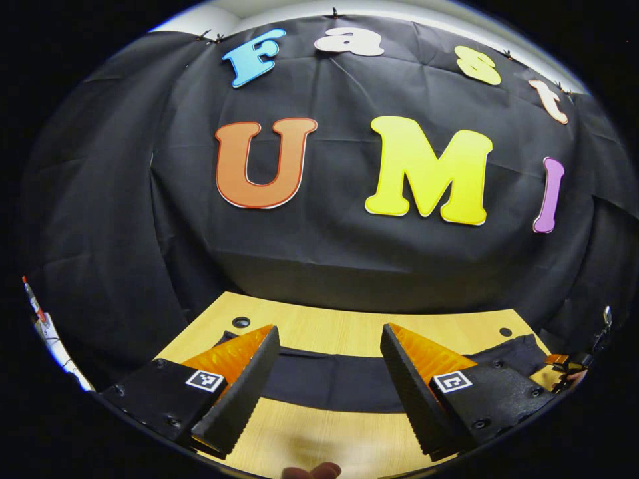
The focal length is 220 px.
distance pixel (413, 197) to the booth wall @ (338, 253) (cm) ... 25.8
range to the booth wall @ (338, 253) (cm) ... 56.8
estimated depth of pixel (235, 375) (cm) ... 7.6
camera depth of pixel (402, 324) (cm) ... 56.0
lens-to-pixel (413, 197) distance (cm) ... 49.6
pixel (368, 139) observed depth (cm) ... 47.6
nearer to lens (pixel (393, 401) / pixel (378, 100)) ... pixel (393, 401)
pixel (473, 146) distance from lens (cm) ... 40.4
